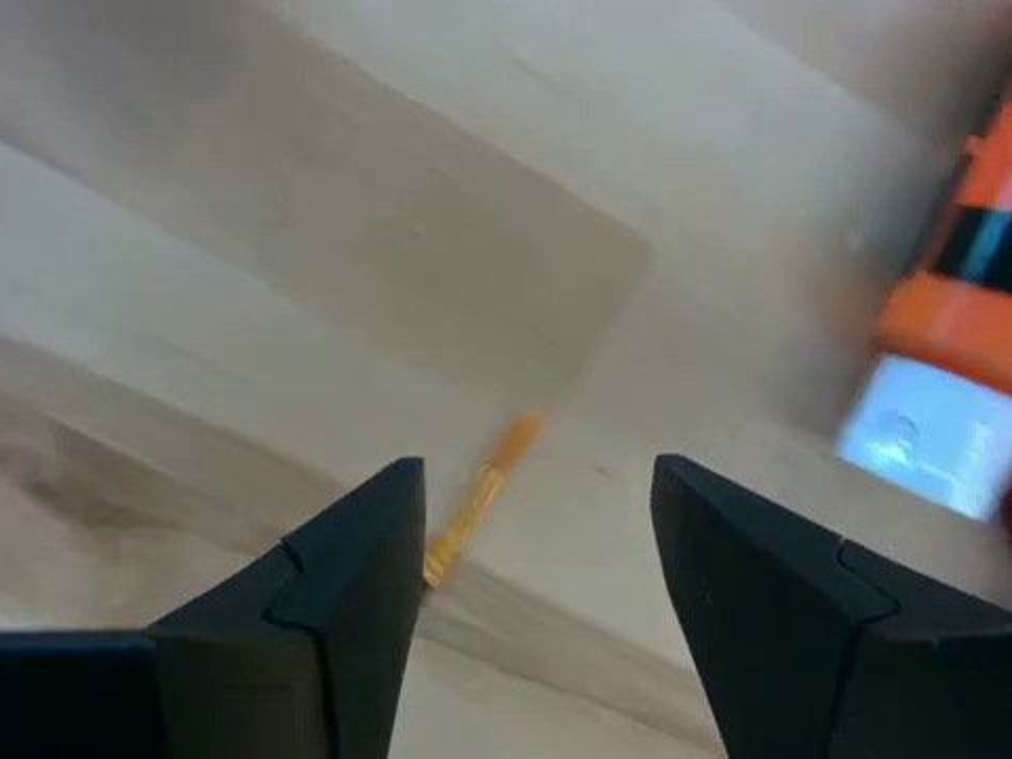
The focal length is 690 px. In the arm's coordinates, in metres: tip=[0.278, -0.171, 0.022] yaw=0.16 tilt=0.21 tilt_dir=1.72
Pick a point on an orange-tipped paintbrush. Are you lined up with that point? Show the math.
Orange-tipped paintbrush: pixel (469, 513)
Spot straight below the gripper: (542, 441)
Error right in the image ≈ -0.015 m
Error up in the image ≈ -0.015 m
Image right, in the arm's axes = (cos(yaw), sin(yaw)) = (cos(0.16), sin(0.16)) = (0.987, 0.159)
Image up, in the arm's axes = (-sin(yaw), cos(yaw)) = (-0.159, 0.987)
Move = error right · image right + error up · image up = -0.015 · (0.987, 0.159) + (-0.015) · (-0.159, 0.987) = (-0.012, -0.017) m
New position = tip + move = (0.278, -0.171) + (-0.012, -0.017) = (0.266, -0.188) m
Length of the move = √((-0.012)² + (-0.017)²) = 0.021 m
Lined up (within 0.02 m)? 0.021 ≥ 0.02, so no
